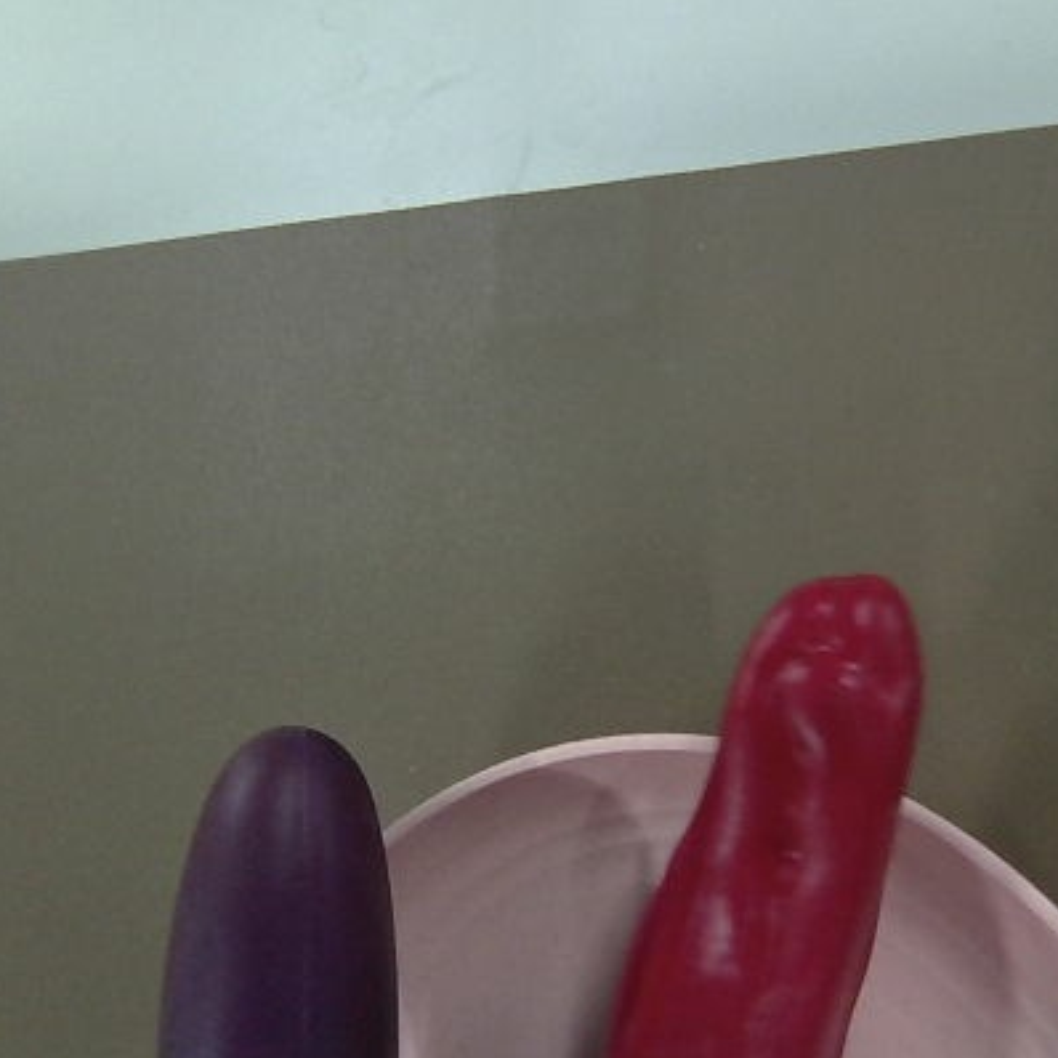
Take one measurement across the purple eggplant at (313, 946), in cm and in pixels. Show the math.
True size ≈ 3.7 cm
Edges: (168, 946), (394, 946)
Apparent size = 394 - 168 = 226 px
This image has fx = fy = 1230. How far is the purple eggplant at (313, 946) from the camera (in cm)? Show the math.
Distance = focal length * true size / apparent size = 1230 * 3.7 / 226 = 20.1 cm
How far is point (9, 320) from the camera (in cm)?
35.3
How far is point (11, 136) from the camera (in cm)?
51.3
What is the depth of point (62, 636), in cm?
32.5
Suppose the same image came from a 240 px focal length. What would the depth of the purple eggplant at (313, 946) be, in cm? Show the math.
Distance = focal length * true size / apparent size = 240 * 3.7 / 226 = 3.9 cm
